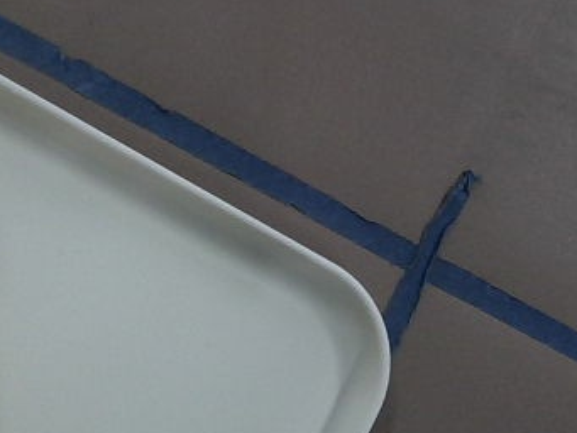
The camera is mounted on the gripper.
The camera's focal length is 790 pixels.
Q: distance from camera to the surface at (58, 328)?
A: 0.238 metres.
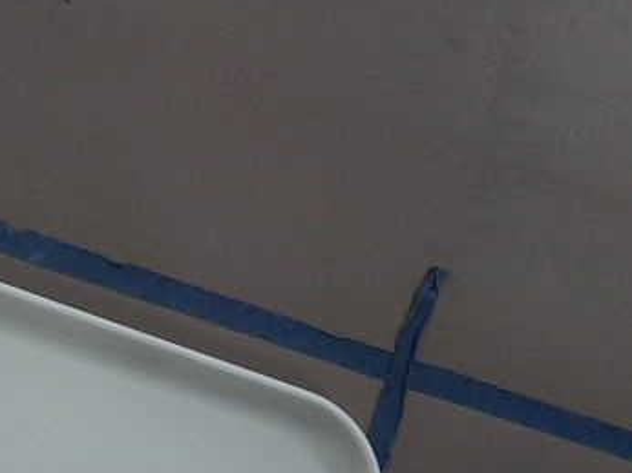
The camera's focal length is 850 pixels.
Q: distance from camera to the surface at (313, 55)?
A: 0.296 metres.
